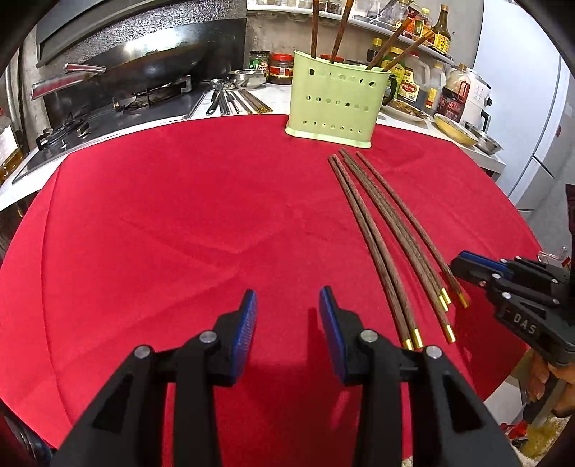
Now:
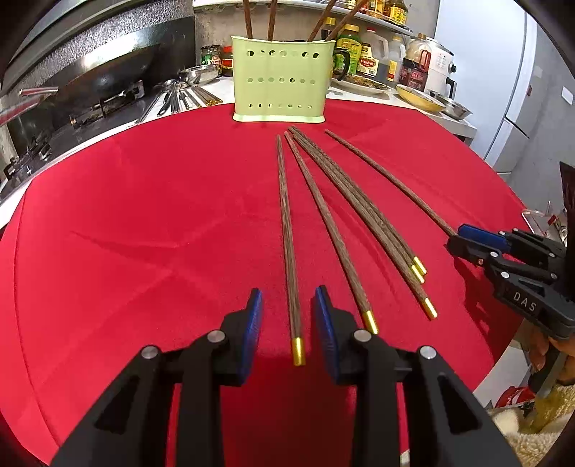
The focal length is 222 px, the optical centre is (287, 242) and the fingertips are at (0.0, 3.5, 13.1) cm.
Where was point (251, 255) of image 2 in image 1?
[306, 269]
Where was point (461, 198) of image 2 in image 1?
[483, 232]
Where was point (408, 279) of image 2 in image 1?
[435, 307]
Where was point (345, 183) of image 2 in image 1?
[390, 213]
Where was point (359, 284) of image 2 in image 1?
[399, 311]
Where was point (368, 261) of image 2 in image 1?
[405, 288]
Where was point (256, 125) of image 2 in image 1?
[308, 142]
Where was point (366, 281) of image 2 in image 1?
[402, 306]
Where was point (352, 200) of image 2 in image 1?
[395, 230]
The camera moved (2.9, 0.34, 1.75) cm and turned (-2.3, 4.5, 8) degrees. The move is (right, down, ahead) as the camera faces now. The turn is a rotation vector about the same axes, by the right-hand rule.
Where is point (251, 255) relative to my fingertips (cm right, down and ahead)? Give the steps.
In image 1: (306, 269)
Lens distortion: small
Corrected for the turn = (306, 269) rotated by (2.3, -4.5, -8) degrees = (291, 258)
Parallax in x = 291 − 251 = 40 px
Pixels from centre = 291 − 287 = 4 px
Depth = (focal length × move right − pixels from centre × move ahead) / parallax = (222 × 2.9 − 4 × 1.75) / 40 = (643.8 − 7) / 40 = 636.8 / 40 = 15.9 cm
Right of the camera = (x − centre x) × depth / focal length = (251 − 287) × 15.9 / 222 = -2.6 cm
Down from the camera = (y − centre y) × depth / focal length = (255 − 242) × 15.9 / 222 = 0.9 cm
From the fingertips = (right, down, depth) − fingertips = (-2.6, 0.9, 15.9) − (0.0, 3.5, 13.1) = (-2.6, -2.6, 2.8) cm
Would the fingertips close on that exact spot? no
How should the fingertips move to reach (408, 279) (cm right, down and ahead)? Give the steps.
In image 1: (435, 307)
Lens distortion: too large to triangulate
Estimated depth ≈ 14.2 cm
Right of the camera ≈ 8.8 cm
Down from the camera ≈ 2.7 cm
From the fingertips = (right, down, depth) − fingertips = (8.8, 2.7, 14.2) − (0.0, 3.5, 13.1) = (8.8, -0.8, 1.1) cm
Would the fingertips close on that exact spot? no
